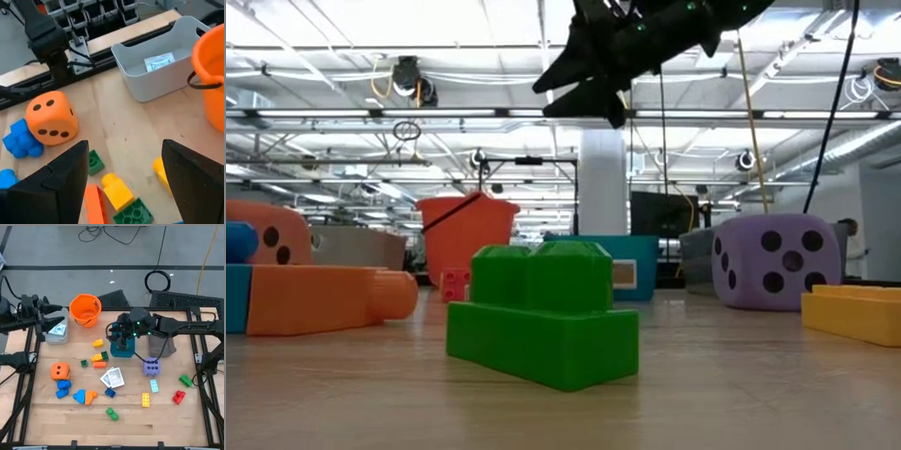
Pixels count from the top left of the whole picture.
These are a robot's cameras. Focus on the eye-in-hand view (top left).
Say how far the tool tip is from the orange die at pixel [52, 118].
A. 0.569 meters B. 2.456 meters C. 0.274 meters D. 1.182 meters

C

